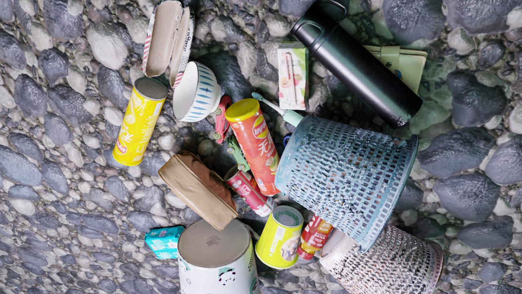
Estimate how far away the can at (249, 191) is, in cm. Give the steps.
Opposite edges: (229, 170), (271, 212)
Actual span across the line of sight: about 14.1 cm
Span in the image = sqrt((271 - 229)^2 + (212 - 170)^2) = 59 px
Focal length: about 370 px
Depth = focal length * actual span / span in the image = 370 * 14.1 / 59 = 88.4 cm
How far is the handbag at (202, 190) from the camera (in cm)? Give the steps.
Opposite edges: (170, 157), (235, 217)
Actual span across the line of sight: about 20.5 cm
Span in the image = sqrt((235 - 170)^2 + (217 - 157)^2) = 88 px
Depth = focal length * actual span / span in the image = 370 * 20.5 / 88 = 86.2 cm
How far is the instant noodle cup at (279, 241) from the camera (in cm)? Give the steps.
Opposite edges: (279, 205), (279, 269)
Actual span across the line of sight: about 15.5 cm
Span in the image = 269 - 205 = 64 px
Depth = focal length * actual span / span in the image = 370 * 15.5 / 64 = 89.6 cm
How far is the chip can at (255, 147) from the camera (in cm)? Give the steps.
Opposite edges: (237, 101), (279, 192)
Actual span across the line of sight: about 21.1 cm
Span in the image = sqrt((279 - 237)^2 + (192 - 101)^2) = 100 px
Depth = focal length * actual span / span in the image = 370 * 21.1 / 100 = 78.1 cm
